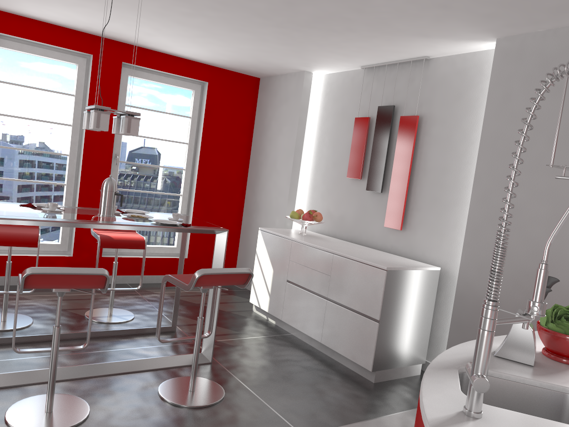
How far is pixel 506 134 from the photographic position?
3383mm

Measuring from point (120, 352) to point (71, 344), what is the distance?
0.37 meters

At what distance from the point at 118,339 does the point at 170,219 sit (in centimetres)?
108

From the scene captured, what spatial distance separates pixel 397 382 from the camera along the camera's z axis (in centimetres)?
375

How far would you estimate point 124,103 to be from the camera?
5.39m

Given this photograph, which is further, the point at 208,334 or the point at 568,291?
the point at 208,334

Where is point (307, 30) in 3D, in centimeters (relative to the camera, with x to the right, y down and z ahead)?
(18, -145, 392)

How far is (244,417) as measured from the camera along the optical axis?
2909 millimetres

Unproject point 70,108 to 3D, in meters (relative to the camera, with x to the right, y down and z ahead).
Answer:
(-2.22, -1.09, 5.11)

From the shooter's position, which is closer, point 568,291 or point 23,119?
point 568,291

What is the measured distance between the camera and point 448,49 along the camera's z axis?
12.8 feet

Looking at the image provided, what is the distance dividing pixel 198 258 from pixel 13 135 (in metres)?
2.39

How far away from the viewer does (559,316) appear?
1945mm

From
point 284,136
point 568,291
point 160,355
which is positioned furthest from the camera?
point 284,136

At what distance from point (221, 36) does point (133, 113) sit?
60.0 inches

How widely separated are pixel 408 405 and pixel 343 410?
51 centimetres

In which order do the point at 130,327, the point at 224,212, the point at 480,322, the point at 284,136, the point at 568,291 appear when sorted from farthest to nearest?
1. the point at 224,212
2. the point at 284,136
3. the point at 130,327
4. the point at 568,291
5. the point at 480,322

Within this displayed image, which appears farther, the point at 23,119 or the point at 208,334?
the point at 23,119

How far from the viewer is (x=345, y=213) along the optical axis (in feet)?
16.4

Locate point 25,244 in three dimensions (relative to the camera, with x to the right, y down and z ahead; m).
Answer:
(-1.96, 0.24, 3.72)

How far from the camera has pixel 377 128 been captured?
4.62 meters

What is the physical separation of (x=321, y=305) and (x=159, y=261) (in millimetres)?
2393

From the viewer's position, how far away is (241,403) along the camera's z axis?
307cm
